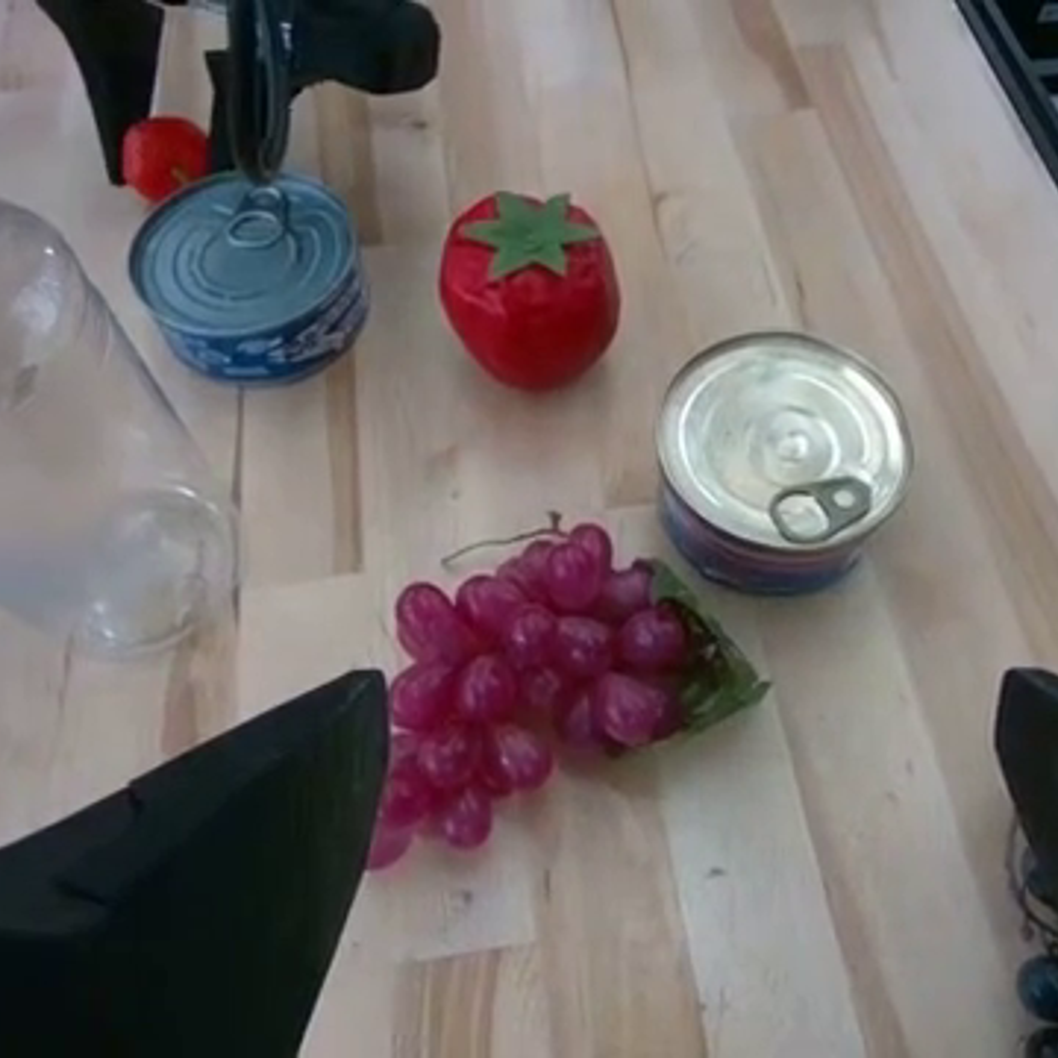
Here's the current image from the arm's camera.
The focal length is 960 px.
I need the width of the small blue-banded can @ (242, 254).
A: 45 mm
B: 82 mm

B

